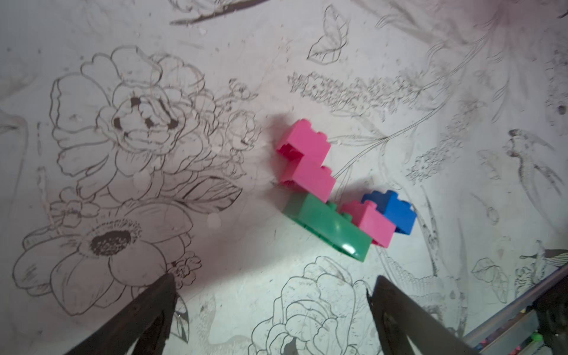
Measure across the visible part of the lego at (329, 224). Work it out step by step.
Physical span ≈ 2.2 cm
Edge pixels: (320, 238), (337, 213)
Span in pixels = √((337 - 320)² + (238 - 213)²) = 30 px
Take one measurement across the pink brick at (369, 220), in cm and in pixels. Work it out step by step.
Physical span ≈ 2.0 cm
Edge pixels: (361, 230), (378, 211)
Span in pixels = √((378 - 361)² + (230 - 211)²) = 25 px
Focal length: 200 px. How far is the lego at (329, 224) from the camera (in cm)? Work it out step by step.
Distance from the camera = focal length · physical span / span in pixels = 200 · 2.2 / 30 = 14.7 cm
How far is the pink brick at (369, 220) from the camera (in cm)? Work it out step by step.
Distance from the camera = focal length · physical span / span in pixels = 200 · 2.0 / 25 = 16.0 cm
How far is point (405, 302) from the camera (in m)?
0.074
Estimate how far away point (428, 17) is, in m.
0.243
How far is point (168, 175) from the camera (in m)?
0.145
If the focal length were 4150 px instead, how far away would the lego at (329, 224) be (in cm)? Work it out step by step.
Distance from the camera = focal length · physical span / span in pixels = 4150 · 2.2 / 30 = 304.3 cm
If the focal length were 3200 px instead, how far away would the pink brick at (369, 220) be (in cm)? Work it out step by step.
Distance from the camera = focal length · physical span / span in pixels = 3200 · 2.0 / 25 = 256.0 cm
